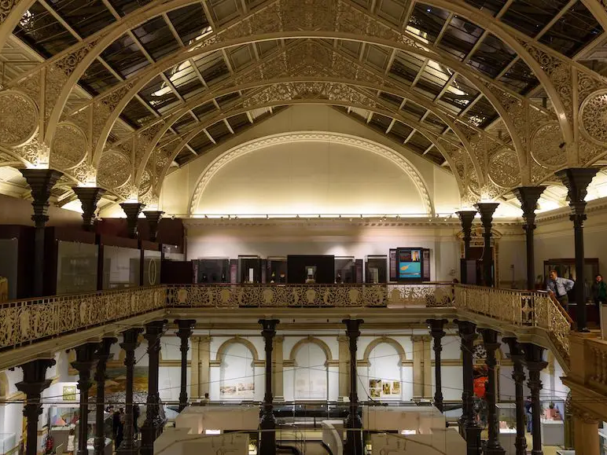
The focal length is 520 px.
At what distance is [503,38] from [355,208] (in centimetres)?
1257

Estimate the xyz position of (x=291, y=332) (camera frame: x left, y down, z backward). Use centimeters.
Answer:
(54, 466, -2332)

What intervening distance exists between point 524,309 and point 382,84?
327 inches

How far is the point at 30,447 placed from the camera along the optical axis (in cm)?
984

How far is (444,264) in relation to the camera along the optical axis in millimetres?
22704

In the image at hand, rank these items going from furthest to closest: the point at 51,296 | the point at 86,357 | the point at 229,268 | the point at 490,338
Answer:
the point at 229,268, the point at 490,338, the point at 86,357, the point at 51,296

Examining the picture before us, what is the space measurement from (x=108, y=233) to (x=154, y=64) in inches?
371

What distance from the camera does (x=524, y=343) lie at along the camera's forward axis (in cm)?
1248

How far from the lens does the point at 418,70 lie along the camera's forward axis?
1555 cm

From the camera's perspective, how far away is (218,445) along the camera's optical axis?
41.2 ft

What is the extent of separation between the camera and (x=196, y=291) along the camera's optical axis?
17.1 metres

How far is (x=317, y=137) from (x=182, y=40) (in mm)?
10284

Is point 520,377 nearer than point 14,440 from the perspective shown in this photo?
Yes

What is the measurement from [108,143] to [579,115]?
13725 mm

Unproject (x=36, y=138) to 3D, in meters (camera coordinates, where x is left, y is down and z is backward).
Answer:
(5.45, -1.82, -10.74)

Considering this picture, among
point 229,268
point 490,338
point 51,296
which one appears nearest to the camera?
point 51,296

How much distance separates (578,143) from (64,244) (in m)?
11.1

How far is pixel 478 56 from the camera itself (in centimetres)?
1295

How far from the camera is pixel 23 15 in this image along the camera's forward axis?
886 centimetres

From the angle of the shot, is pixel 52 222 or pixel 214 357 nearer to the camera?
pixel 52 222

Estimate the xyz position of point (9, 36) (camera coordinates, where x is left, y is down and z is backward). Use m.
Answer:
(5.28, -3.44, -9.45)

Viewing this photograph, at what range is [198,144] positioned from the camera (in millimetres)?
22363

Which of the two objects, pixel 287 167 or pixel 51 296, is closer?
pixel 51 296
